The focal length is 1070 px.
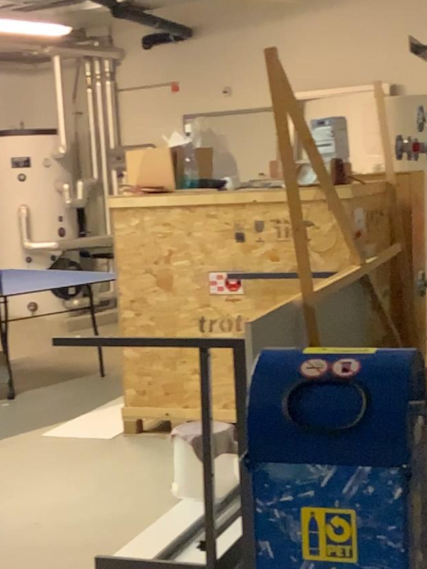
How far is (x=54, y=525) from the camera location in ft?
15.0

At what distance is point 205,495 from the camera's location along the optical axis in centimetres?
427

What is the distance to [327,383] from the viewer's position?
2.44 m

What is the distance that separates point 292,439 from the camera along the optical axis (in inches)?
96.5

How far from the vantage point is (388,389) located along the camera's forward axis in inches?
94.7
